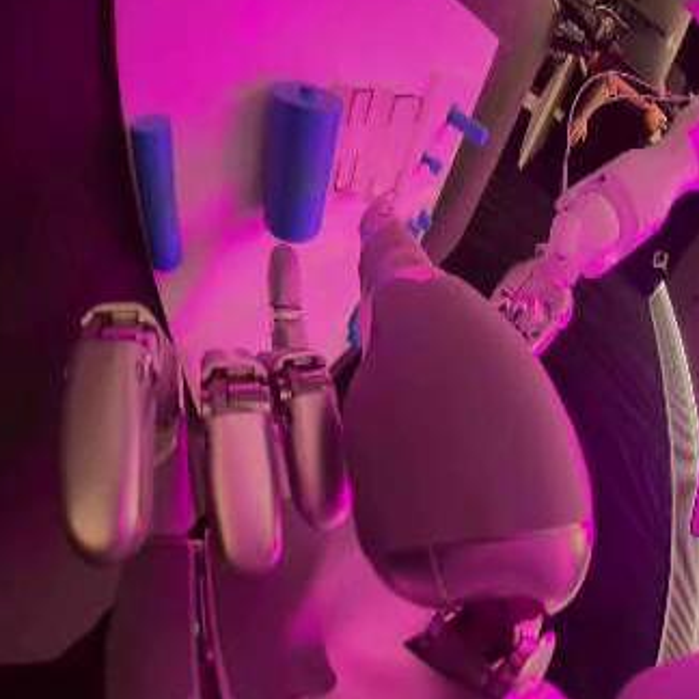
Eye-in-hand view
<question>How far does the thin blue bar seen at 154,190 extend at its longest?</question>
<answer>0.052 metres</answer>
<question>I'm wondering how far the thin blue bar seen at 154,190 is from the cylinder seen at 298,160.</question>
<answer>0.060 metres</answer>
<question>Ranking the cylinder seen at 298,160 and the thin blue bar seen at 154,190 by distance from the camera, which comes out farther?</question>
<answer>The cylinder</answer>
